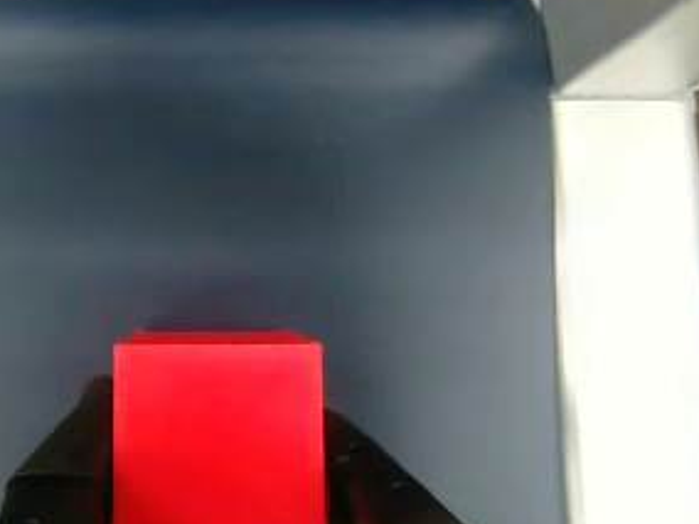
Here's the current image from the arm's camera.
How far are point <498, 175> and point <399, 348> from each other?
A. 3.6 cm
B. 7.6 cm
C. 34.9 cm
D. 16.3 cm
A
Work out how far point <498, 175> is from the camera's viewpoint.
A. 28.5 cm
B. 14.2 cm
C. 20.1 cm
C
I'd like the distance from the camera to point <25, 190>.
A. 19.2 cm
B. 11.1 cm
A
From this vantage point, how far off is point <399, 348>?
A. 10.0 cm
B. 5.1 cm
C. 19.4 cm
C
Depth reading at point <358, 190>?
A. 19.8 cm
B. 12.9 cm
A
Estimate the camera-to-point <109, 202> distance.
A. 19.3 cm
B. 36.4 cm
A
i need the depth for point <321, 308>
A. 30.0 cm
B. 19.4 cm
B
